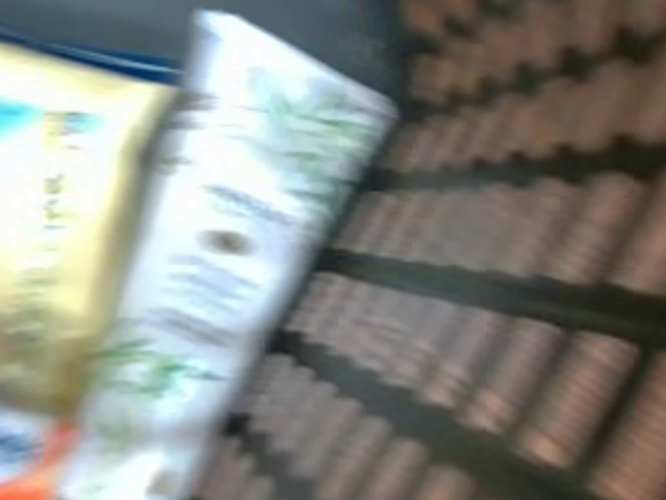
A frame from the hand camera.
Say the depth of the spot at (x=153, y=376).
0.26 metres

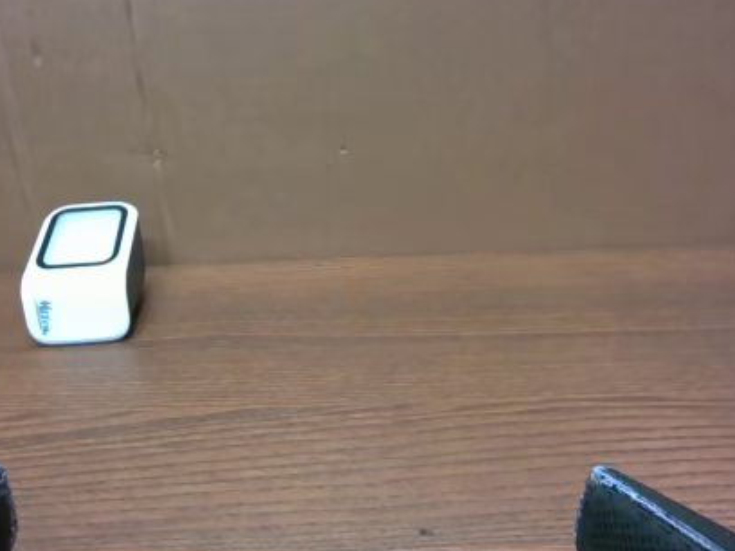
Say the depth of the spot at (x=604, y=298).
0.56 metres

